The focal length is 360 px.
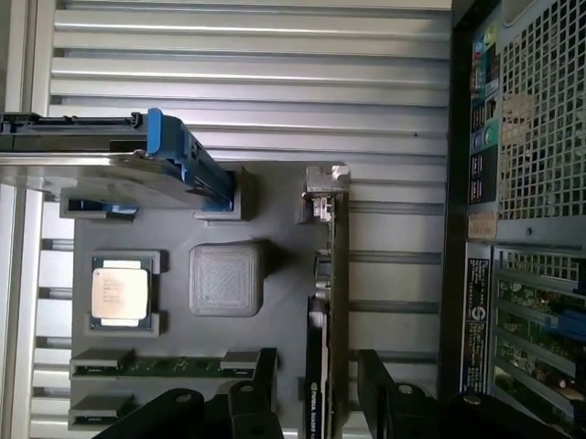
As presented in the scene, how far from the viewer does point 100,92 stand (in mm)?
298

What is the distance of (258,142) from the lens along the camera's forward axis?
29.4 cm

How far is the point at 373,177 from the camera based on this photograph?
29.1 cm

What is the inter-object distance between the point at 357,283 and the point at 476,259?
91 millimetres

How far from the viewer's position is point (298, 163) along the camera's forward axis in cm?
28.7

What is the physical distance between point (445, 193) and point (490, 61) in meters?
0.098

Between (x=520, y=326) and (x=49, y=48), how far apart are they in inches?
17.05

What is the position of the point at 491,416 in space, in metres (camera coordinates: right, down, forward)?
(0.049, 0.047, 0.087)

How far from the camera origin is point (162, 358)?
0.916 ft

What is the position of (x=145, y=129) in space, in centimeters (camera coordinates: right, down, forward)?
(-5.5, -3.6, 13.5)

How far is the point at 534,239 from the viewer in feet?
0.632

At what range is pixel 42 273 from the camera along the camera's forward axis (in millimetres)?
292

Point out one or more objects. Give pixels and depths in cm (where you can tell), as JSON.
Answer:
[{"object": "CPU chip", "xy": [121, 292], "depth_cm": 26.8}, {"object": "dark grey fixture tray", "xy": [283, 275], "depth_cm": 28.3}, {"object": "blue-framed hard drive", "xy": [91, 170], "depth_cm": 14.9}, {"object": "ribbed metal counter", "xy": [230, 56], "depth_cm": 29.6}, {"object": "gpu", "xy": [337, 275]}]

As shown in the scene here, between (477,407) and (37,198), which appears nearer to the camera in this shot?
(477,407)

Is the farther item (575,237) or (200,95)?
(200,95)

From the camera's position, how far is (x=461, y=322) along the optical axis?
26.7cm

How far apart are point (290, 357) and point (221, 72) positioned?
0.237 m

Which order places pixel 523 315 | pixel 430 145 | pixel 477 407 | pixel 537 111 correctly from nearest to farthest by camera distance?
pixel 477 407
pixel 537 111
pixel 523 315
pixel 430 145
